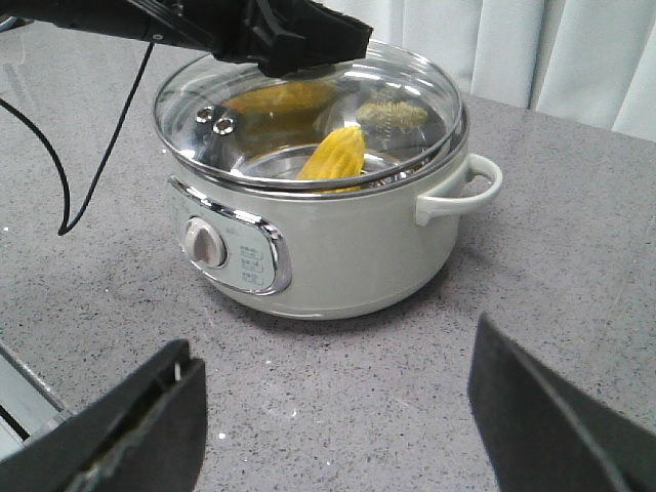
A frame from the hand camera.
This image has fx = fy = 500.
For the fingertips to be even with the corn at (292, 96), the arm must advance 38.8 centimetres.
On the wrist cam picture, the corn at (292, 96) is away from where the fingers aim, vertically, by 2.5 centimetres up.
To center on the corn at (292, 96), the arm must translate left.
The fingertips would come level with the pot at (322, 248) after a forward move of 21.7 centimetres.
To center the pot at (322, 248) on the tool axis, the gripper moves 0.6 centimetres to the left and 5.7 centimetres down.
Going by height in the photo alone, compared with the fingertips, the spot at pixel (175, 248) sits higher.
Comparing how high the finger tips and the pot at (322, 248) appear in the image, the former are lower.
